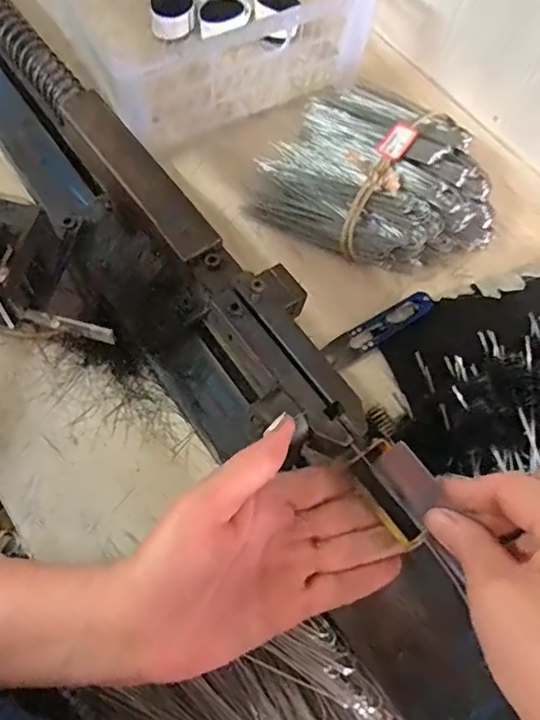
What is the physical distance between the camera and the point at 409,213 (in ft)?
1.698

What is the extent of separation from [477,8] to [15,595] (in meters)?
0.618

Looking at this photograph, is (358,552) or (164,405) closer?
(358,552)

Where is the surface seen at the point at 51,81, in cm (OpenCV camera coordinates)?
(-15.9, -20.0, 38.4)

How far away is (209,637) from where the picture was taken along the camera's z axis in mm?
244

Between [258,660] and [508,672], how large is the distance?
18.4 centimetres

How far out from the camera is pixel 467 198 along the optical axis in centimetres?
53.0

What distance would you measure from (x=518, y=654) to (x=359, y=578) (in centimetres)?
8.4

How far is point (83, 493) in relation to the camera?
42.9 cm

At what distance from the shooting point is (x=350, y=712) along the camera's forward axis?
0.350 meters

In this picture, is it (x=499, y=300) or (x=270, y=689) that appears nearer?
(x=270, y=689)

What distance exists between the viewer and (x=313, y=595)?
27.4 centimetres

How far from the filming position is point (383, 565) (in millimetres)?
288

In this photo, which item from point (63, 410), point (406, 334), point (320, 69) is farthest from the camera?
point (320, 69)

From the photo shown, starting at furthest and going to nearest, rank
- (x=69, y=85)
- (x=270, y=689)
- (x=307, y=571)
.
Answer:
1. (x=69, y=85)
2. (x=270, y=689)
3. (x=307, y=571)

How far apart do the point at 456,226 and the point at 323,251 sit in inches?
4.84

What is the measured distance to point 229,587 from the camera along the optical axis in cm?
25.7

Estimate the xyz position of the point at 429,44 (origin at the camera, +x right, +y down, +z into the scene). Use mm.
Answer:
(160, -327, 602)

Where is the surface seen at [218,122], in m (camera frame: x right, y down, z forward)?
(-0.057, -0.246, 0.574)

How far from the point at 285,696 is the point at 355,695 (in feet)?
0.156

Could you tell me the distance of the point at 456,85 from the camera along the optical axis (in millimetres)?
606

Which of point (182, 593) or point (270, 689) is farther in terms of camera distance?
point (270, 689)
